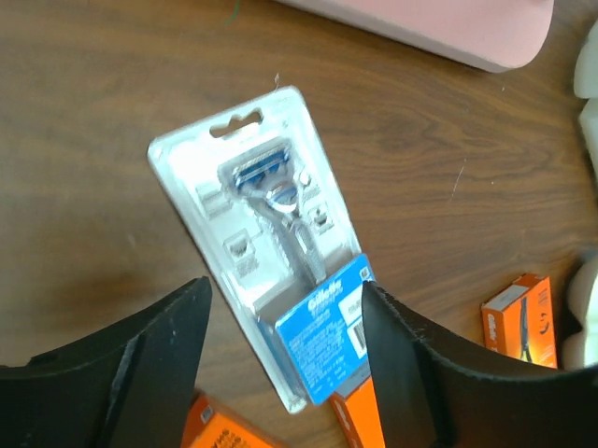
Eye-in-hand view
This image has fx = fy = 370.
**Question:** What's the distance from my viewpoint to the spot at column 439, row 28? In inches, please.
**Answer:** The distance between the lens and the spot at column 439, row 28 is 10.5 inches.

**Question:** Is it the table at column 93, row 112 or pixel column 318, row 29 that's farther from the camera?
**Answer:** From the camera's viewpoint, the farther of the table at column 93, row 112 and pixel column 318, row 29 is pixel column 318, row 29.

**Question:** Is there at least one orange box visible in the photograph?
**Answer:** Yes, there is at least one orange box in view.

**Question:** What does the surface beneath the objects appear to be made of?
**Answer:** The surface appears to be made of brown wood or a wood-effect material.

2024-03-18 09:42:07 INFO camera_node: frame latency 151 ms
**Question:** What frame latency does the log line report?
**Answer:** The log line reports a frame latency of 151 ms.

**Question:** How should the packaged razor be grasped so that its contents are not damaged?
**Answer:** It should be gripped gently by the edges of its packaging, without squeezing the clear plastic over the razor.

